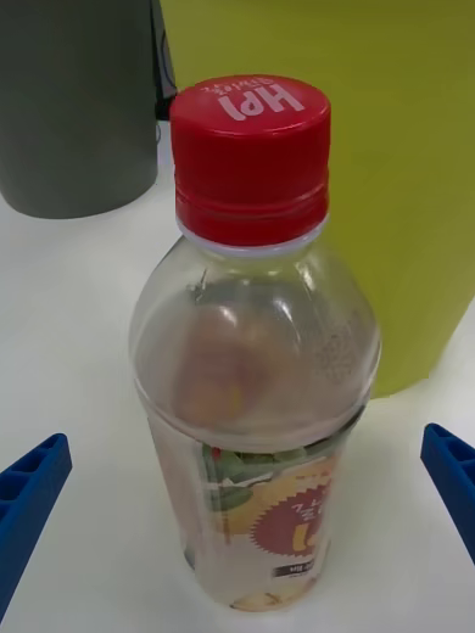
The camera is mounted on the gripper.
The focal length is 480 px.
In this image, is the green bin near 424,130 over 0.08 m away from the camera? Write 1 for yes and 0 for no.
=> 1
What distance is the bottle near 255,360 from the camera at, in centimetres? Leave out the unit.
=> 10.2
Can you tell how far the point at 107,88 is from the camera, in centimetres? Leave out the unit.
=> 37.6
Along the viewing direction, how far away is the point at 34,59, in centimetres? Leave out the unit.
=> 33.7
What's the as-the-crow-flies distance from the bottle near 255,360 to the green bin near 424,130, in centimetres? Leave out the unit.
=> 10.8
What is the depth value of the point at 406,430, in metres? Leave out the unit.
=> 0.273
